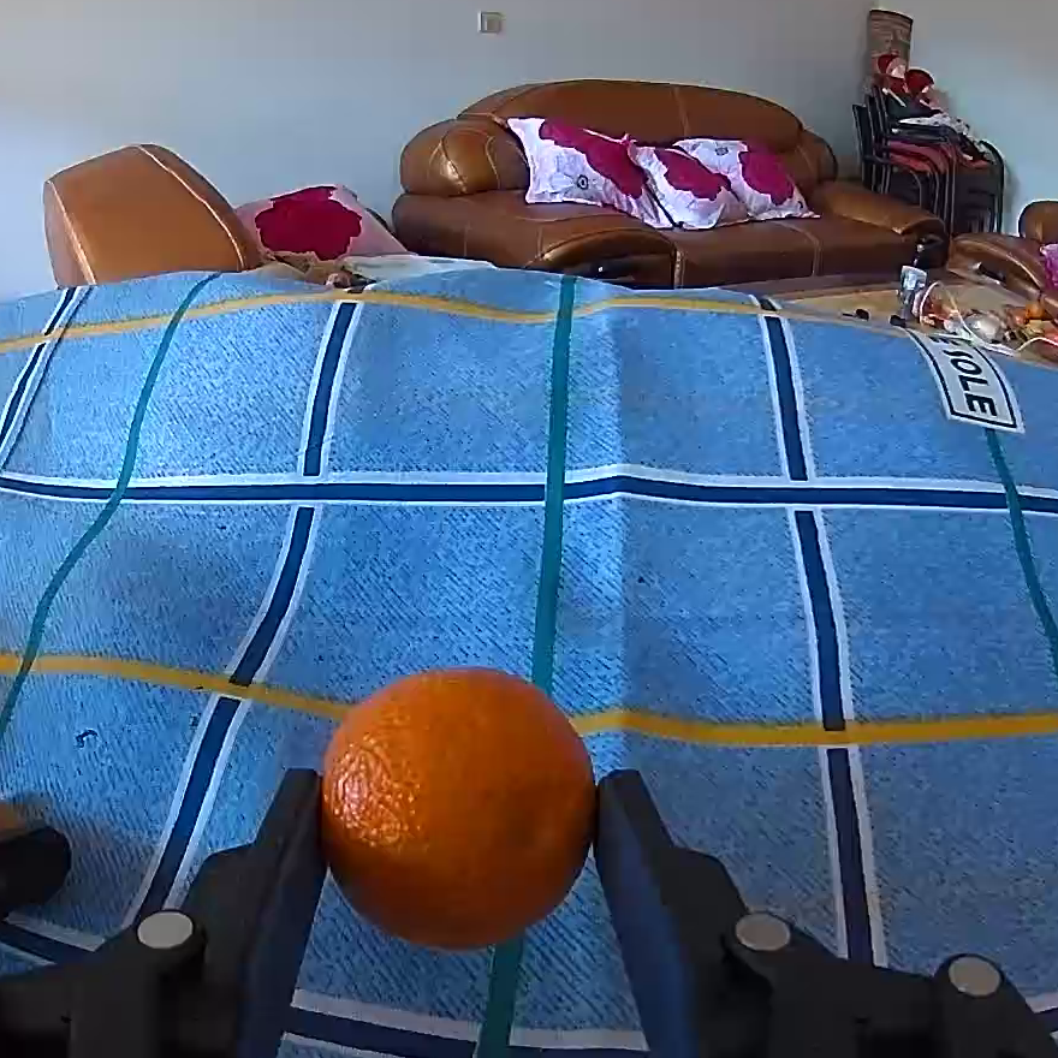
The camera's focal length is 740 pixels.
(1) Would someone who claims the blue checked cloth @ [839, 608] lies right of the image centre be mistaken?
Solution: no
(2) Within the frame, could more equal-width items be lined up side by side to the left of the blue checked cloth @ [839, 608] than to its right?
Solution: yes
